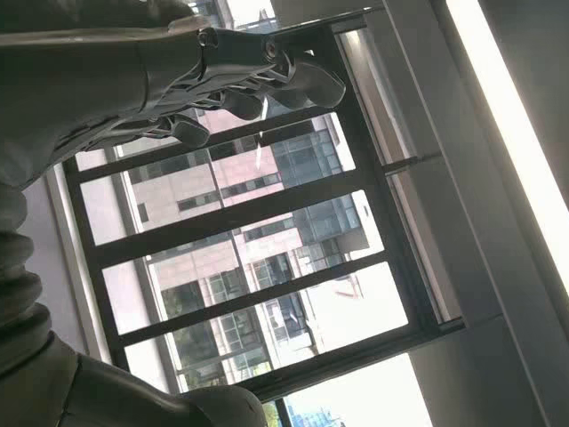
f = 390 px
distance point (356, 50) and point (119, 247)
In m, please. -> Roughly 1.66 m.
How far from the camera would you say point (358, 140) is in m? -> Roughly 2.09 m.
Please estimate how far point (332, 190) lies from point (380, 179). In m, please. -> Roughly 0.27 m.
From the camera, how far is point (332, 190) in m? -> Roughly 2.10 m.
